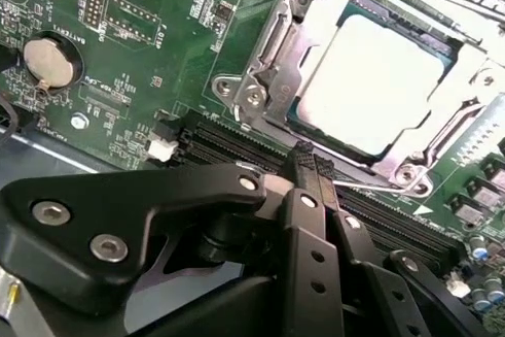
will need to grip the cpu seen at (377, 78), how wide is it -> 4.2 cm
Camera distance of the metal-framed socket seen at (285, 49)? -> 14.3 cm
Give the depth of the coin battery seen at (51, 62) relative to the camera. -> 15.9 cm
